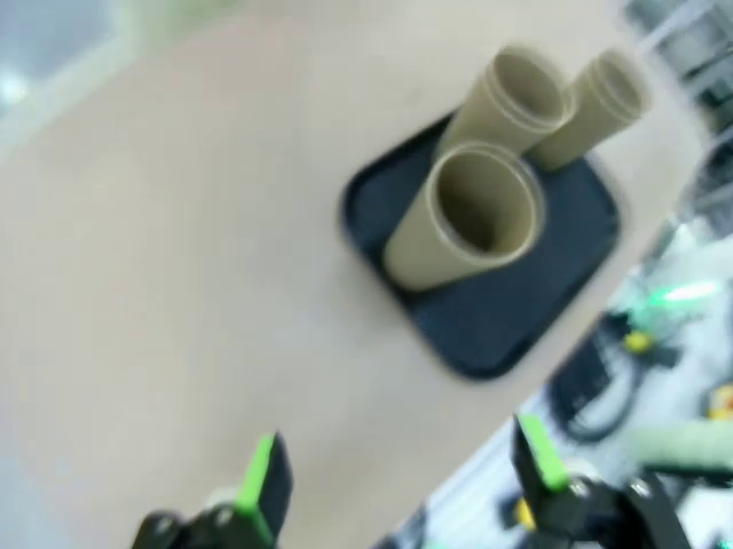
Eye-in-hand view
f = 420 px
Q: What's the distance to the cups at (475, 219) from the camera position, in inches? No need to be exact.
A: 14 in.
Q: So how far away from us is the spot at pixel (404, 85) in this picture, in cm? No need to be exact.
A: 47 cm.
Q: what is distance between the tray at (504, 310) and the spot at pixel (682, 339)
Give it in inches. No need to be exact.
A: 21 in.
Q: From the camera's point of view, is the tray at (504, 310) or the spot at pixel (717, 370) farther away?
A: The spot at pixel (717, 370).
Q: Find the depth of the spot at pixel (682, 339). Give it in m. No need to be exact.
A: 0.66 m.
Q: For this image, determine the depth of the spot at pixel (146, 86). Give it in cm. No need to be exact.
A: 40 cm.
